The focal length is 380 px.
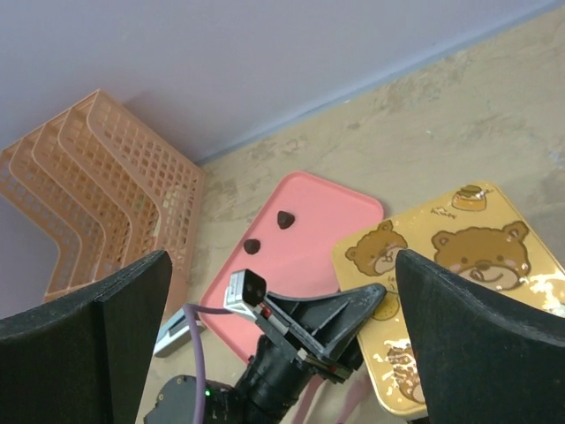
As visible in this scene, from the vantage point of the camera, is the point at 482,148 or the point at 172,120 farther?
the point at 172,120

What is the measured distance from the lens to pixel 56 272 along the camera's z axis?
0.817 m

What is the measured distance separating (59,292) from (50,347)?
825mm

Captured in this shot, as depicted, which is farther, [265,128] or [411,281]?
[265,128]

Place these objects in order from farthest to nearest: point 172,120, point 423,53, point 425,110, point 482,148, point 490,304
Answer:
point 172,120
point 423,53
point 425,110
point 482,148
point 490,304

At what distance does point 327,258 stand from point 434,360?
0.468 metres

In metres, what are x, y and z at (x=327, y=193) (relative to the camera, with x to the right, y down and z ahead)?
(0.075, -0.030, 0.633)

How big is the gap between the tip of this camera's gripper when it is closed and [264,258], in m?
0.496

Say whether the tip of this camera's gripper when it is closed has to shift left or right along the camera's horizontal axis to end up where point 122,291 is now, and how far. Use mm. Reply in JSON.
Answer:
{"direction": "left", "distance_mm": 44}

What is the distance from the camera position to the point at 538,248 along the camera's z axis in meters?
0.310

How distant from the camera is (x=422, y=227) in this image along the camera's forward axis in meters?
0.377

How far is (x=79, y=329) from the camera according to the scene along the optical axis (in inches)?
3.31

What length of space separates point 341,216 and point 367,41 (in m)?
0.309

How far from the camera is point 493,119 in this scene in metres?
0.540

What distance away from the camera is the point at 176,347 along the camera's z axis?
64.3 cm

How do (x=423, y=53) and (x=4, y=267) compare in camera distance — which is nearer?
(x=423, y=53)

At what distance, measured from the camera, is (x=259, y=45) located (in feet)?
2.162

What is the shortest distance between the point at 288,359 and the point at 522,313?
289 millimetres

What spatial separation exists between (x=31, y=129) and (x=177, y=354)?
22.58 inches

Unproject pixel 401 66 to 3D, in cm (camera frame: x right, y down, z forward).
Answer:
(21.2, -25.9, 68.4)

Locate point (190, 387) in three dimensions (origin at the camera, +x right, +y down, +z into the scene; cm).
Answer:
(-7.5, 14.2, 30.8)

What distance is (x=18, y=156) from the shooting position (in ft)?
2.473

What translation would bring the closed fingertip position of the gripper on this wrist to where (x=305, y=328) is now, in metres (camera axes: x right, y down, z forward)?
(0.021, 0.091, 0.208)

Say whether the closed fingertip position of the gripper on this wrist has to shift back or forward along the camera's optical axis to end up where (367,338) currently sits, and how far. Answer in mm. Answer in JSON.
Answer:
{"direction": "forward", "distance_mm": 196}

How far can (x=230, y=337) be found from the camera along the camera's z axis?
0.603 m

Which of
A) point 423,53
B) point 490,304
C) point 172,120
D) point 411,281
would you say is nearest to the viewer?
point 490,304

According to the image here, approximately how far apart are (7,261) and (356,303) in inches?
32.22
